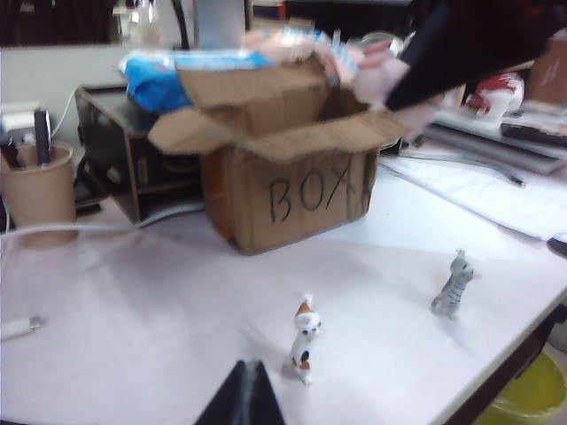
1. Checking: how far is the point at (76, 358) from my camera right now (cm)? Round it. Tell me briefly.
Depth: 30 centimetres.
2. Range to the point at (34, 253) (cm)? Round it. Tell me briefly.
Approximately 41 centimetres.
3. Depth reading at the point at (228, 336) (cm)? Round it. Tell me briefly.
Close to 33 centimetres.
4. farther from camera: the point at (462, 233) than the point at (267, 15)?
No.
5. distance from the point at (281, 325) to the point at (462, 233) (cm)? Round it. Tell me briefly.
About 28 centimetres apart.
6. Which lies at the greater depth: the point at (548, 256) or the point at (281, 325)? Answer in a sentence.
The point at (548, 256) is the more distant one.
